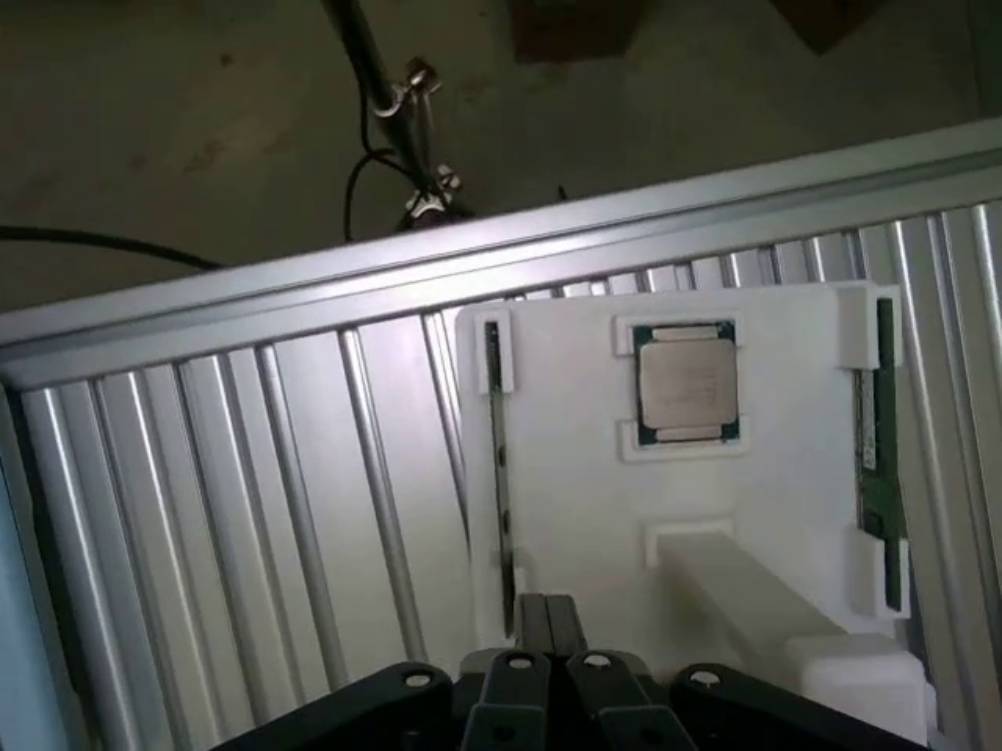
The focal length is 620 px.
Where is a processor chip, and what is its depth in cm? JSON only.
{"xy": [686, 363], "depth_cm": 26.9}
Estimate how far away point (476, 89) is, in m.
1.123
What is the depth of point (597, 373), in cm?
28.2
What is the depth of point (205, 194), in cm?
111.5
